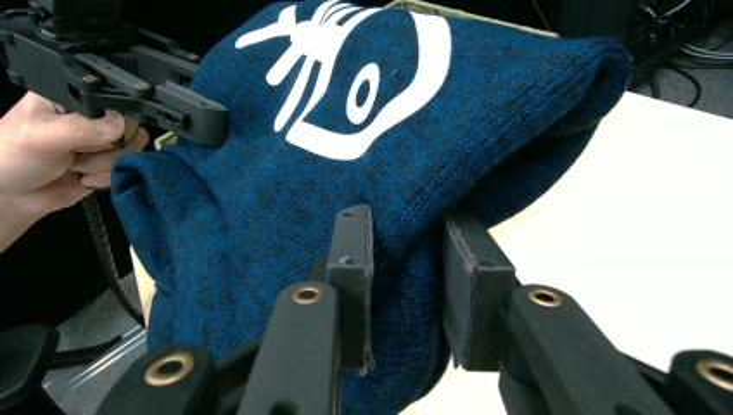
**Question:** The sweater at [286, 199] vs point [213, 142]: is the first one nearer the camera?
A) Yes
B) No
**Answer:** A)

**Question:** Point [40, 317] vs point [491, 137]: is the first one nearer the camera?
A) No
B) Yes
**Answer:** A)

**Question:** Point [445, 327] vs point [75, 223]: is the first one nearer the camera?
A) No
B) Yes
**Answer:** B)

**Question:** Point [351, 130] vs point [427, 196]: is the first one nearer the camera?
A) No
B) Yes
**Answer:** A)

